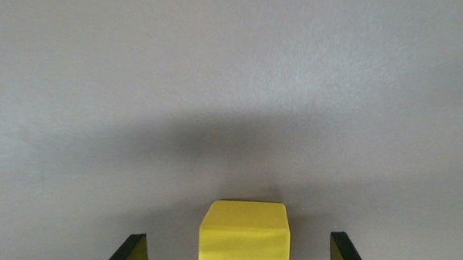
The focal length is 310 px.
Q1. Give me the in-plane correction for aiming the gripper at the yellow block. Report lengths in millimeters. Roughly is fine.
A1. Right: 2 mm, then down: 9 mm.

